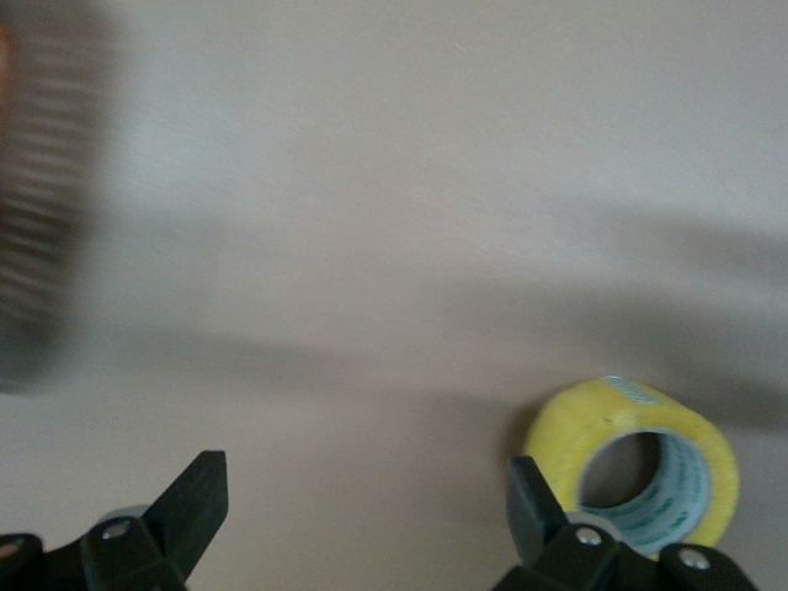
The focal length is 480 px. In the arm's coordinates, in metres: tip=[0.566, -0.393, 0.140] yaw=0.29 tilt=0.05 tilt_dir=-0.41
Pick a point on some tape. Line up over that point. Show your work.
Tape: pixel (687, 504)
Spot straight below the gripper: (373, 375)
Offset right in the picture ≈ 0.182 m
Offset up in the picture ≈ -0.072 m
Picture right, in the arm's axes = (cos(yaw), sin(yaw)) = (cos(0.29), sin(0.29)) = (0.958, 0.286)
Picture up, in the arm's axes = (-sin(yaw), cos(yaw)) = (-0.286, 0.958)
Move = offset right × picture right + offset up × picture up = 0.182 × (0.958, 0.286) + (-0.072) × (-0.286, 0.958) = (0.195, -0.017) m
New position = tip + move = (0.566, -0.393) + (0.195, -0.017) = (0.761, -0.410) m
Length of the move = √(0.195² + (-0.017)²) = 0.196 m
Lined up already (within 0.02 m)? 0.196 ≥ 0.02, so no
